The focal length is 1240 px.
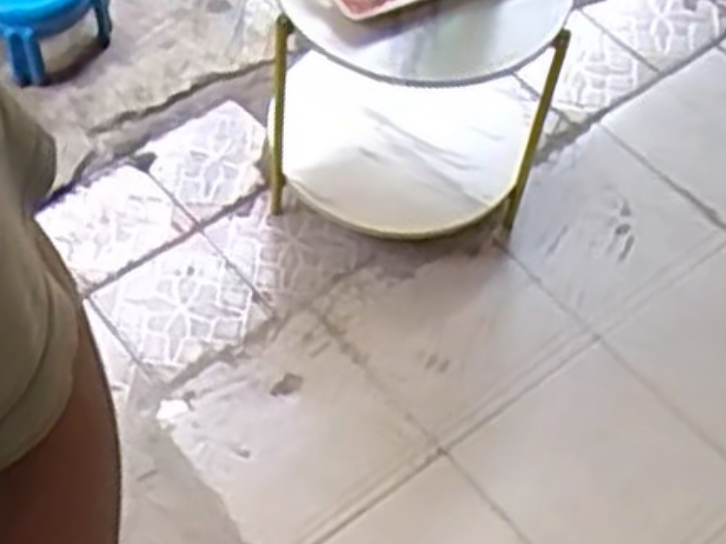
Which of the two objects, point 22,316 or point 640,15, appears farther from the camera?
point 640,15

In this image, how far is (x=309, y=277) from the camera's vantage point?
6.356 ft

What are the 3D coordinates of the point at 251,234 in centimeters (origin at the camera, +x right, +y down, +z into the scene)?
(-17.6, -5.9, 194.7)

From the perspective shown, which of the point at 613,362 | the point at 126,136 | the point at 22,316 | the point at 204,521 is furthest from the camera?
the point at 126,136

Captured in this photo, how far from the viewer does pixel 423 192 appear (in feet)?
6.33

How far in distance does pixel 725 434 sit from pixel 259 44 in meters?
0.99

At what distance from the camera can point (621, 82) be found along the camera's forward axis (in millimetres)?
2212

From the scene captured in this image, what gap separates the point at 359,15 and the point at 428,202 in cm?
38.2

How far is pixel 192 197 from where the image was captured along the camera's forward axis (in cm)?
200.4

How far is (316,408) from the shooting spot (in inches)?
70.43

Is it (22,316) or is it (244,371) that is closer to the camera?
(22,316)

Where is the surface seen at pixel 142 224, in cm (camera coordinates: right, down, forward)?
(-35.8, -7.7, 200.4)

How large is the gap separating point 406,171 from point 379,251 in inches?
5.31

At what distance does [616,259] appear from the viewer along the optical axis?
1967mm

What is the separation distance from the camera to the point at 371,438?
1.76m

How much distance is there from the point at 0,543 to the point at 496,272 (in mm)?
1520

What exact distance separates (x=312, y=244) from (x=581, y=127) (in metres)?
0.51

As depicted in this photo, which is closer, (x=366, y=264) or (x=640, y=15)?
(x=366, y=264)

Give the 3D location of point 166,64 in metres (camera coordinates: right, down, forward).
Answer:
(-0.348, -0.367, 2.163)

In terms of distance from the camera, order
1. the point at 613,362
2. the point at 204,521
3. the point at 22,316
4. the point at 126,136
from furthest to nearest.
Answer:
the point at 126,136, the point at 613,362, the point at 204,521, the point at 22,316

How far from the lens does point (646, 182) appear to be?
81.12 inches

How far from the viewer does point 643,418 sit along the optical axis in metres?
1.81

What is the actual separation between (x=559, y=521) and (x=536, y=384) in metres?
0.21
